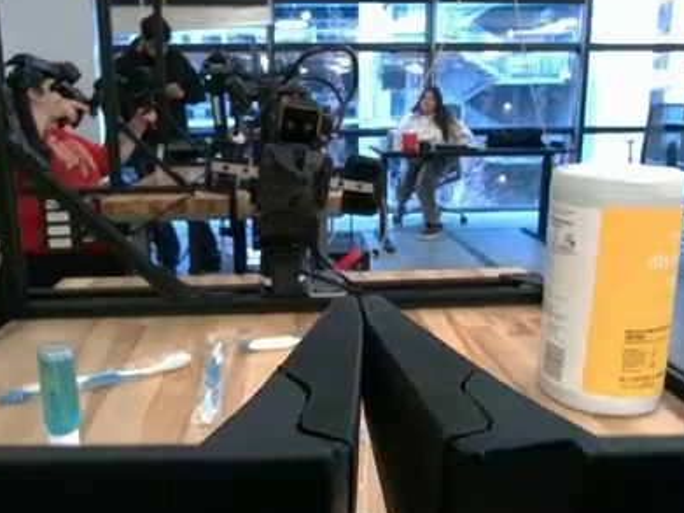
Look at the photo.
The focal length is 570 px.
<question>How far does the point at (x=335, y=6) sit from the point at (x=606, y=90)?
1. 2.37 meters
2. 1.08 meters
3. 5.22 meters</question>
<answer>1</answer>
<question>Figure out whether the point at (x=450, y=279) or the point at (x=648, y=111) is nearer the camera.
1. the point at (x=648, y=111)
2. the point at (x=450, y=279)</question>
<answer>2</answer>
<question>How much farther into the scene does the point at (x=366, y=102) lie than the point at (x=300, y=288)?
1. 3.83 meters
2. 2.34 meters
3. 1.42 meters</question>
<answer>1</answer>
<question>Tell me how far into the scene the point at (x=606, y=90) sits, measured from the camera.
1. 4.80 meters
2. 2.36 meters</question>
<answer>1</answer>
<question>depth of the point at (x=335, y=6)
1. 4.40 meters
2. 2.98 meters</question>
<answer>1</answer>
